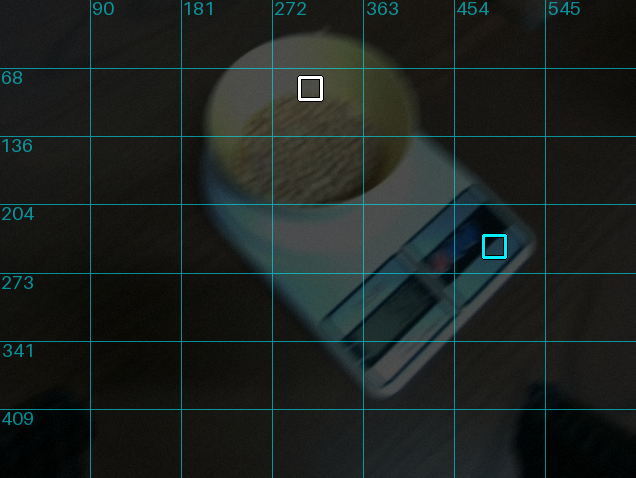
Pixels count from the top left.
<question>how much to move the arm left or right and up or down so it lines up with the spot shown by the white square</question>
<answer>0.3 centimeters to the right, 3.7 centimeters up</answer>
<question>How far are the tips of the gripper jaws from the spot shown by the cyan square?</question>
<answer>24.6 centimeters</answer>
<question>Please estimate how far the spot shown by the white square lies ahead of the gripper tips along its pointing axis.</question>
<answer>25.8 centimeters</answer>
